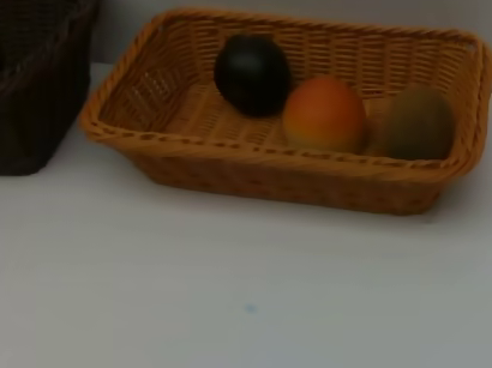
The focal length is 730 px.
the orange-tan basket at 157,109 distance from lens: 61.8 cm
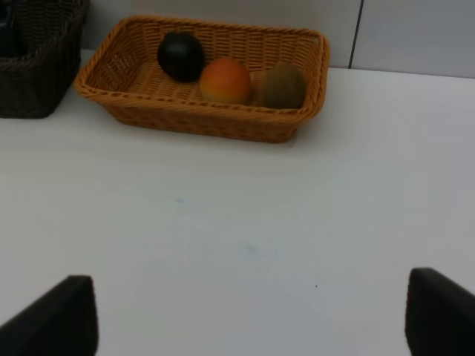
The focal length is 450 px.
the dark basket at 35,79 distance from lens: 54.2 cm
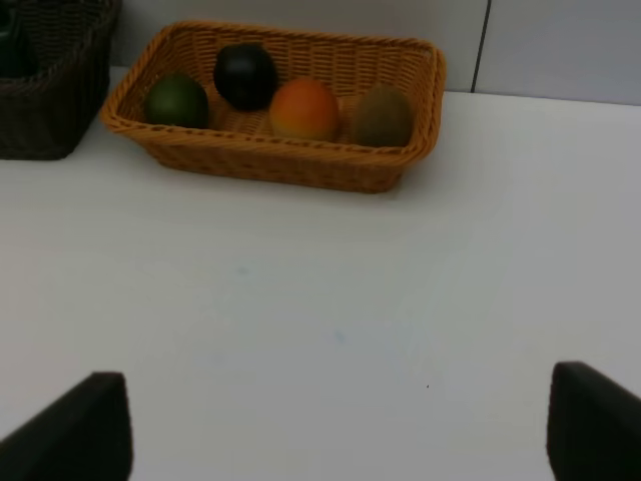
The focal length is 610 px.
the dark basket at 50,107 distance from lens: 54.3 cm
